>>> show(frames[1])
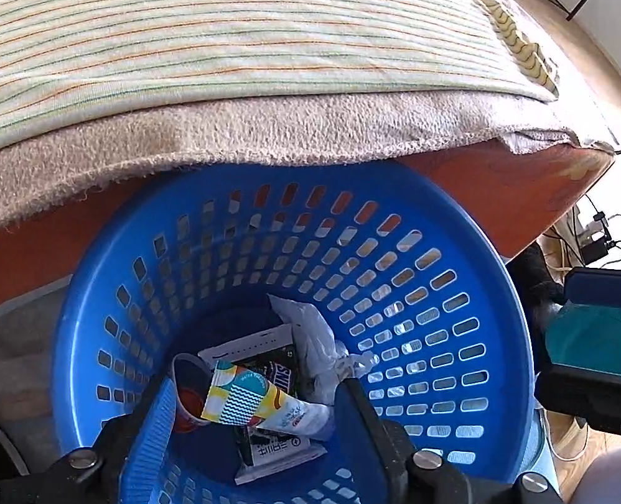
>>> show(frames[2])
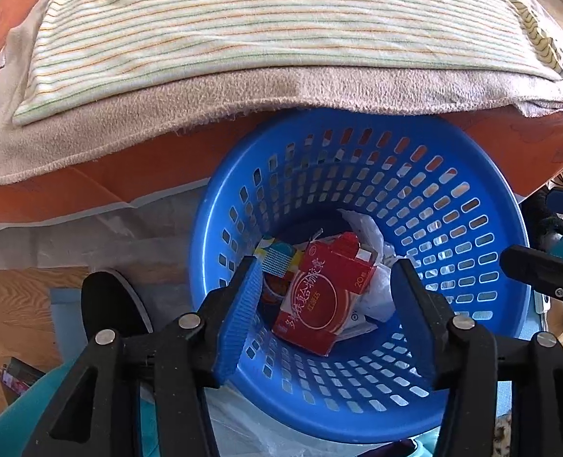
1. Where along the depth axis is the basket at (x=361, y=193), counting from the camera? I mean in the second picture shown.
Roughly 0.35m
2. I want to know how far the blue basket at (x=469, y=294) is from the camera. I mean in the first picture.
Roughly 0.24m
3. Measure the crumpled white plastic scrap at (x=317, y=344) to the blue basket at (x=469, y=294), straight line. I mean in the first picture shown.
Roughly 0.16m
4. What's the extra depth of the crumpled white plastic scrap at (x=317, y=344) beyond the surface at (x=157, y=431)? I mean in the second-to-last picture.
Roughly 0.25m
